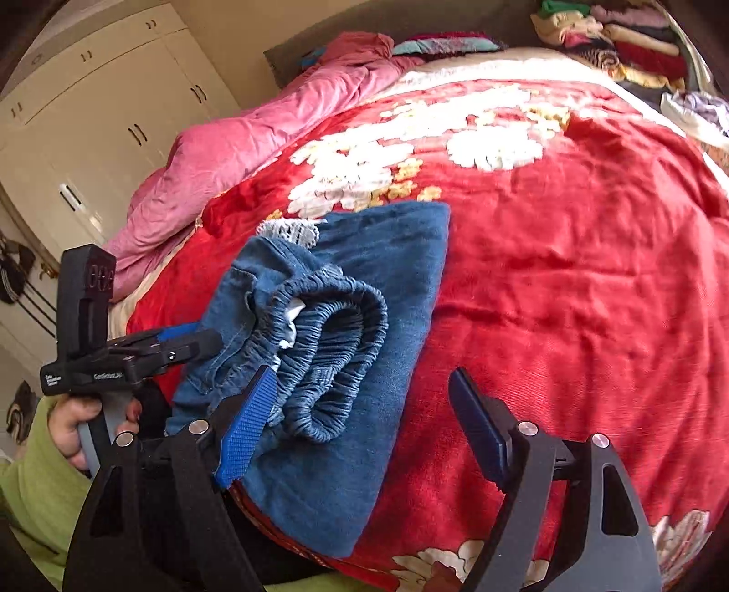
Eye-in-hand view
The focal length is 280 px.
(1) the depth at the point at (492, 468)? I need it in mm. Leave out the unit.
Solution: 66
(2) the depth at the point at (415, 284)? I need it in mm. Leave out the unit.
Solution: 163
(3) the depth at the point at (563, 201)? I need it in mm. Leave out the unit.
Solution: 166
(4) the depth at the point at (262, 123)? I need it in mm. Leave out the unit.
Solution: 572
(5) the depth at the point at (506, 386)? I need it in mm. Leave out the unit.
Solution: 118
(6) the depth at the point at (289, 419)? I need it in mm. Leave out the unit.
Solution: 125
